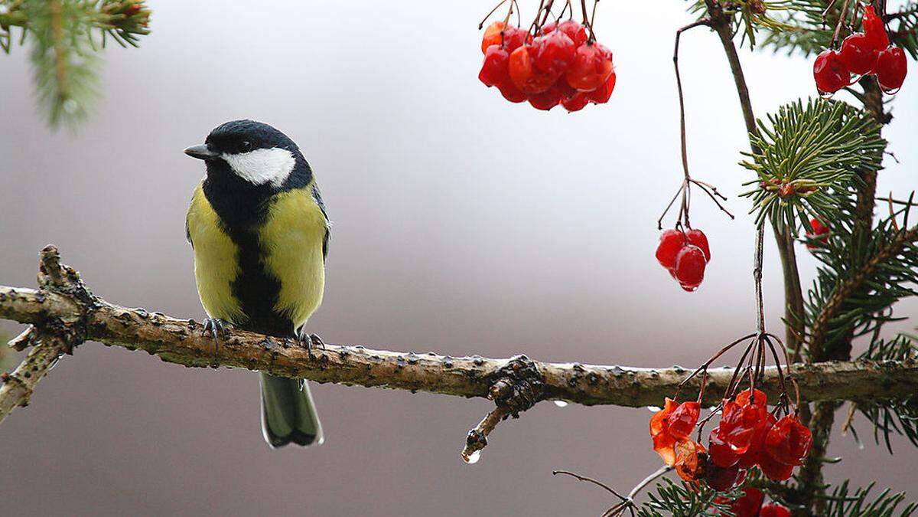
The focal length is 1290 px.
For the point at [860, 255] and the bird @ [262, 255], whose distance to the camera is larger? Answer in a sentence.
Comparing the point at [860, 255] with the bird @ [262, 255], the object at greater depth is the bird @ [262, 255].

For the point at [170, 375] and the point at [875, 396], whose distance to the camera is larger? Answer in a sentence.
Comparing the point at [170, 375] with the point at [875, 396], the object at greater depth is the point at [170, 375].

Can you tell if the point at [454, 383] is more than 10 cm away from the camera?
Yep.

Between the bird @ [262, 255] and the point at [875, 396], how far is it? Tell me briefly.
Straight-line distance, the point at [875, 396] to the bird @ [262, 255]: 21.6 cm.

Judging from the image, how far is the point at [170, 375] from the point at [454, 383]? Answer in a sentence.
The real-world distance between the point at [170, 375] and the point at [454, 383] is approximately 28.8 cm.

